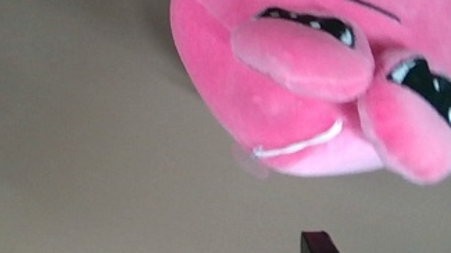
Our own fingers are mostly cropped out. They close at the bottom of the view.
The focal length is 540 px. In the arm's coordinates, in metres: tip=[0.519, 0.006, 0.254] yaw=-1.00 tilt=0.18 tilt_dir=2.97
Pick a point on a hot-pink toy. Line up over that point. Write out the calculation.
Hot-pink toy: at (324, 41)
Going straight down, the gripper lands at: (190, 80)
Error right in the image ≈ 0.063 m
Error up in the image ≈ 0.045 m
Image right, in the arm's axes = (cos(yaw), sin(yaw)) = (cos(-1.00), sin(-1.00)) = (0.540, -0.841)
Image up, in the arm's axes = (-sin(yaw), cos(yaw)) = (0.841, 0.540)
Move = error right × image right + error up × image up = 0.063 × (0.540, -0.841) + 0.045 × (0.841, 0.540) = (0.072, -0.029) m
Target = tip + move = (0.519, 0.006) + (0.072, -0.029) = (0.591, -0.023) m
Distance to move = √(0.072² + (-0.029)²) = 0.078 m
Lined up to begin with (within 0.02 m)? 0.078 ≥ 0.02, so no
